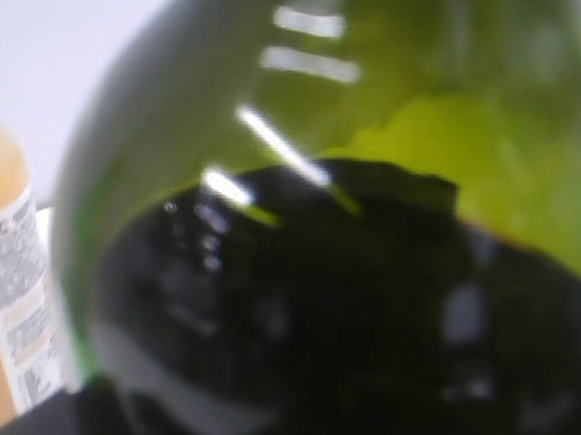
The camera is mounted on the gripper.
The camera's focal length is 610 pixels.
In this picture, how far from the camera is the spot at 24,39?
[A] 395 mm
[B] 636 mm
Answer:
A
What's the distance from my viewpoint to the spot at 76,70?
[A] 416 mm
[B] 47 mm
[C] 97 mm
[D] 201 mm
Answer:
A
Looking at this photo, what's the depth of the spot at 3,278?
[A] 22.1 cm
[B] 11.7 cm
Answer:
A
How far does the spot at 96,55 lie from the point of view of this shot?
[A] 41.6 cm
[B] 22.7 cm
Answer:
A
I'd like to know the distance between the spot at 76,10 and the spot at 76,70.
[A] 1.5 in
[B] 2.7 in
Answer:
A
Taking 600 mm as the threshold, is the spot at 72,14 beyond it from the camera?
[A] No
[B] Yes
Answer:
A
